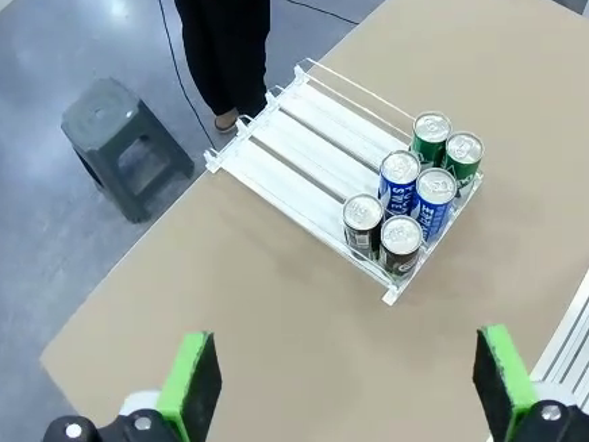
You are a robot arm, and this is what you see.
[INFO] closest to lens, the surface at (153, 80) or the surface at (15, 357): the surface at (15, 357)
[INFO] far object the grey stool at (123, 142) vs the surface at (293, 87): the grey stool at (123, 142)
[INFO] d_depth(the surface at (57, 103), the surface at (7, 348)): 0.51 m
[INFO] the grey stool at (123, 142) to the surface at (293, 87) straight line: 0.89 m
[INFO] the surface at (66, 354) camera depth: 0.71 m
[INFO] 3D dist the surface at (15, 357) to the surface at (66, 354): 1.23 m
